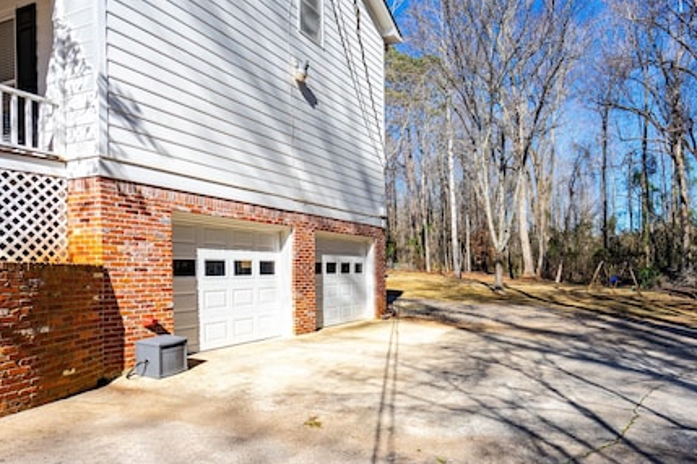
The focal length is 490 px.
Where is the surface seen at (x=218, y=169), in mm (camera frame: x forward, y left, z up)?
(7543, 1863, 906)

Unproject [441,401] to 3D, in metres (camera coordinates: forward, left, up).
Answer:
(4.99, -0.98, -1.78)

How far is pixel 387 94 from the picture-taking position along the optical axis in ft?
87.2

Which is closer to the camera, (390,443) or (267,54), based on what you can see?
(390,443)

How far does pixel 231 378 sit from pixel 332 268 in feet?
16.3

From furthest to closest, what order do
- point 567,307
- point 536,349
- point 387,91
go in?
point 387,91, point 567,307, point 536,349

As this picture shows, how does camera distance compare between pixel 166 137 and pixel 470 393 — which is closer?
pixel 470 393

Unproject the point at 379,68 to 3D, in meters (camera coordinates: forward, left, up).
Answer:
(12.85, -0.86, 4.21)

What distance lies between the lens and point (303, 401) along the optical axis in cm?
510

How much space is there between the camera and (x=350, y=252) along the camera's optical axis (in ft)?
37.7

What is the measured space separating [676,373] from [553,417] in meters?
2.91

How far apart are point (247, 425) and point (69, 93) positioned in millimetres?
4441

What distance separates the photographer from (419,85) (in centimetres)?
2621

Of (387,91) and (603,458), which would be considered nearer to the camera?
(603,458)

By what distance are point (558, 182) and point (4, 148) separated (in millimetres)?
36238

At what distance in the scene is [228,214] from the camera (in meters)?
7.67

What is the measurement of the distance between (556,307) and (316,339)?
8.14 meters

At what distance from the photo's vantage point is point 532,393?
5189mm

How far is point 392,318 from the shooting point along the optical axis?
38.8 ft

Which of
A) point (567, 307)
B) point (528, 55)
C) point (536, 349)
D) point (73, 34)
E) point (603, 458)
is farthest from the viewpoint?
point (528, 55)

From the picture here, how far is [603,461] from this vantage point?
338 centimetres

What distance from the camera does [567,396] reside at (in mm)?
5035

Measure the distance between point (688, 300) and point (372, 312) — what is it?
33.0 ft
